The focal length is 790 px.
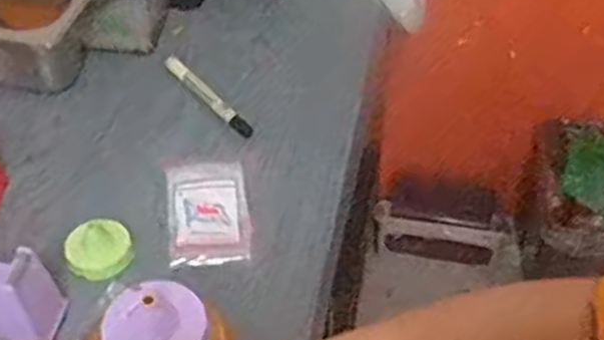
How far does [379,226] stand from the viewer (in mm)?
1625

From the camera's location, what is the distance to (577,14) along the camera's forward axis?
1351 millimetres

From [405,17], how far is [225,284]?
1.474ft

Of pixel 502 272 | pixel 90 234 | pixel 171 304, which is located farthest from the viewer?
pixel 502 272

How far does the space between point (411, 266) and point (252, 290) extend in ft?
3.148

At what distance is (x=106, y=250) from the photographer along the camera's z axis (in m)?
0.726

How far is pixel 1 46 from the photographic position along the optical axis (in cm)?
86.8

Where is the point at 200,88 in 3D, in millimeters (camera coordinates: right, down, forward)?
(-111, -89, 882)

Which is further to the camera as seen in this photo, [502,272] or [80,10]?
[502,272]

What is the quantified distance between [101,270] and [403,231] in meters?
0.980

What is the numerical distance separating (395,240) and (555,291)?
4.169 ft

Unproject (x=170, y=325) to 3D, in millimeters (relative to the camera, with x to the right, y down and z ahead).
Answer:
(-73, 87, 441)

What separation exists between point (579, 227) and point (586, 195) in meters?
0.057

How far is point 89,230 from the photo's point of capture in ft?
2.391

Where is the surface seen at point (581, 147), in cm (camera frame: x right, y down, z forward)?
(48.6, -3.8, 135.9)

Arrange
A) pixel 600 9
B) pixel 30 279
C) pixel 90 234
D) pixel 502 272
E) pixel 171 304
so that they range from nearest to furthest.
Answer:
pixel 171 304 → pixel 30 279 → pixel 90 234 → pixel 600 9 → pixel 502 272

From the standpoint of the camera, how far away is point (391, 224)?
162.2 centimetres

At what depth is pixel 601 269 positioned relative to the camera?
1.378 metres

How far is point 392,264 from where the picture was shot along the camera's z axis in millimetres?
1667

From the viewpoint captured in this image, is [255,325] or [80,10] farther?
[80,10]

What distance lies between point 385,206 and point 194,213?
0.907 meters

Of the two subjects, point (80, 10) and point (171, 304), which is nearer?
point (171, 304)

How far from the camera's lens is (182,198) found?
753mm
